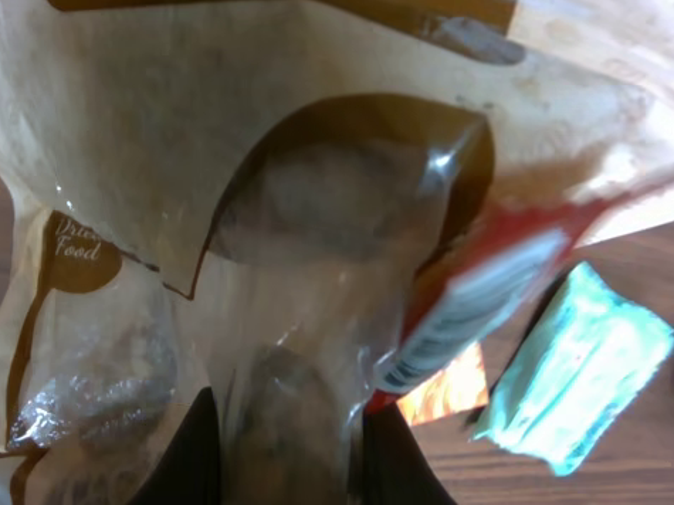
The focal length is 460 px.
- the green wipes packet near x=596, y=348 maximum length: 11.5 centimeters
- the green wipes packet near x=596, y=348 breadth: 7.0 centimeters
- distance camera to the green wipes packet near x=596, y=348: 26.9 centimeters
